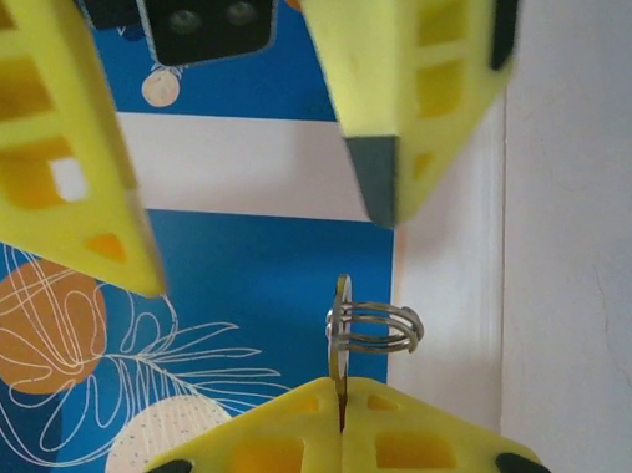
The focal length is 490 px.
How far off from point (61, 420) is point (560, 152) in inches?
23.68

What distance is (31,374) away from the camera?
588 mm

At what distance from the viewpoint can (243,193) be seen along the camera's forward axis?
0.615 meters

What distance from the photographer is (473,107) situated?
0.089 m

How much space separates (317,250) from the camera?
59.5 centimetres

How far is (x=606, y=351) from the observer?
320 mm

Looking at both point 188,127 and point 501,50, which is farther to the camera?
point 188,127

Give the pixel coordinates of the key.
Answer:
[342,342]

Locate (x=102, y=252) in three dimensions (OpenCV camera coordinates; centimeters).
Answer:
(-3.5, 0.2, 8.1)

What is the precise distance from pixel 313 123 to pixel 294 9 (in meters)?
0.164

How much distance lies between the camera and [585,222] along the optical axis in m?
0.361

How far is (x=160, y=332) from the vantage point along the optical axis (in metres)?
0.598

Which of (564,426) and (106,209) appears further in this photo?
(564,426)

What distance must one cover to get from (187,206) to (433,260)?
0.310m

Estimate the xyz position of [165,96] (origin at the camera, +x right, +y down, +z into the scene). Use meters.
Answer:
(-0.195, -0.182, 0.637)

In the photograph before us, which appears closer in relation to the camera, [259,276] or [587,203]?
[587,203]

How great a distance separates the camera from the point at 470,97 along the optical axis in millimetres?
87

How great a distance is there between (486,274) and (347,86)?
51.3 cm
